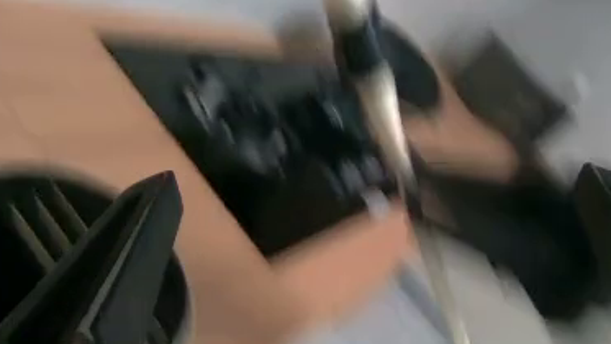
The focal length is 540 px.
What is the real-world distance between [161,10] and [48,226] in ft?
2.28

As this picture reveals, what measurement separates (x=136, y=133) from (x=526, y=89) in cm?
129.9

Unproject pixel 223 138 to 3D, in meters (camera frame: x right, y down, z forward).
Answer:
(-0.109, -0.044, 0.725)

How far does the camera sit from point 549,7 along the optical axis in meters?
1.76

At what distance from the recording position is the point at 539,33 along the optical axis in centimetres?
177.2

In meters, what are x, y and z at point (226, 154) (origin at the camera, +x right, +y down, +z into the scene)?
(-0.105, -0.022, 0.723)

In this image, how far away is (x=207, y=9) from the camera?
931 millimetres

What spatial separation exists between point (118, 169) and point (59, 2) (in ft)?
1.13

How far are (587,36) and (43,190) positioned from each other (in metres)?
1.84

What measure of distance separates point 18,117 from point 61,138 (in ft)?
0.16

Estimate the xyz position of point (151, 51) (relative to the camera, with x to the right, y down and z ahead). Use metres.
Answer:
(-0.228, -0.177, 0.816)

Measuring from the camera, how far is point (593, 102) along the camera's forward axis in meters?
1.72

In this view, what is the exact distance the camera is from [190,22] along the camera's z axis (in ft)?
3.00

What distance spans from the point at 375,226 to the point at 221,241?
237 millimetres

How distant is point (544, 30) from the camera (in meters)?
1.76

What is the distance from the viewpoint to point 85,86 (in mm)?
727

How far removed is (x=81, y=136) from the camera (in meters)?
0.66

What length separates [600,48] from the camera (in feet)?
5.61
